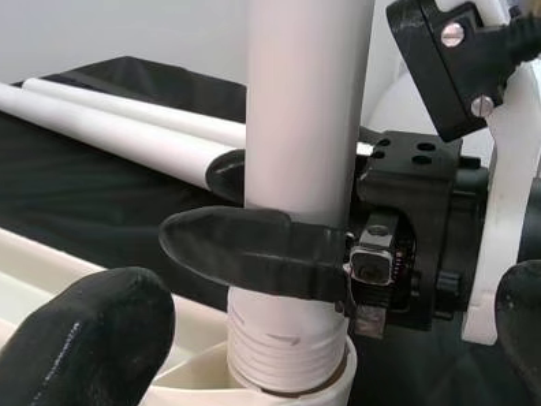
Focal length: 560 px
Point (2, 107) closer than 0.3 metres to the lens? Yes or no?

no

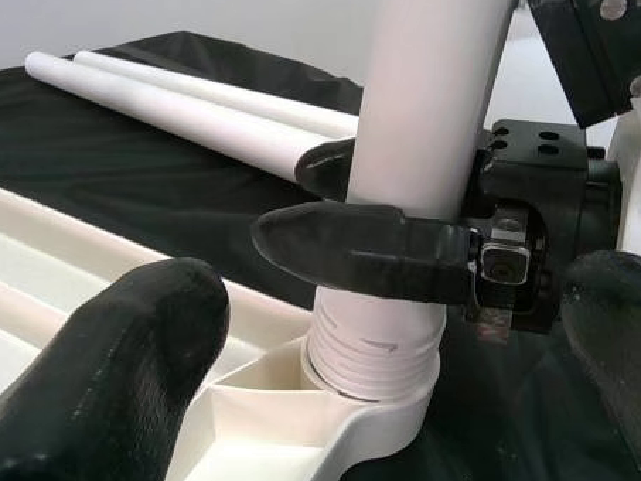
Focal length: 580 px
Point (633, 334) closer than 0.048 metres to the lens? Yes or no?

no

